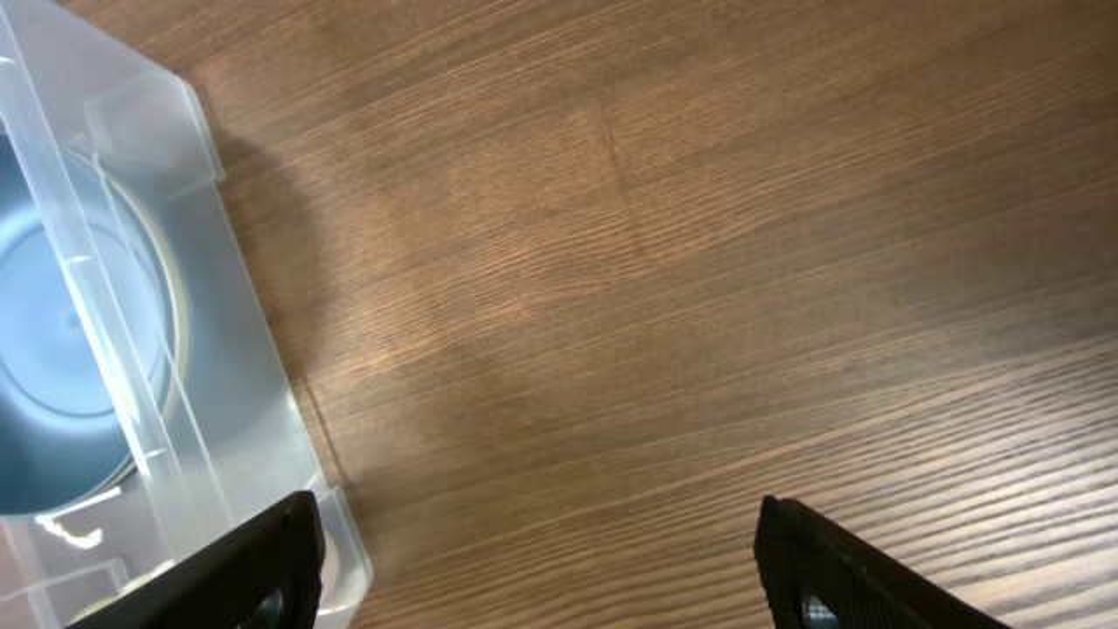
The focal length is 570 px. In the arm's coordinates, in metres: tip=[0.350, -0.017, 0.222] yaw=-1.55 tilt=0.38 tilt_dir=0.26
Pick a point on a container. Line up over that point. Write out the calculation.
Container: at (107, 133)
Where the gripper would land: (593, 349)
Offset right in the image ≈ -0.230 m
Offset up in the image ≈ 0.107 m
Image right, in the arm's axes = (cos(yaw), sin(yaw)) = (cos(-1.55), sin(-1.55)) = (0.021, -1.000)
Image up, in the arm's axes = (-sin(yaw), cos(yaw)) = (1.000, 0.021)
Move = offset right × image right + offset up × image up = -0.230 × (0.021, -1.000) + 0.107 × (1.000, 0.021) = (0.102, 0.232) m
New position = tip + move = (0.350, -0.017) + (0.102, 0.232) = (0.452, 0.215) m
Distance to move = √(0.102² + 0.232²) = 0.253 m
Already lined up (within 0.02 m)? 0.253 ≥ 0.02, so no
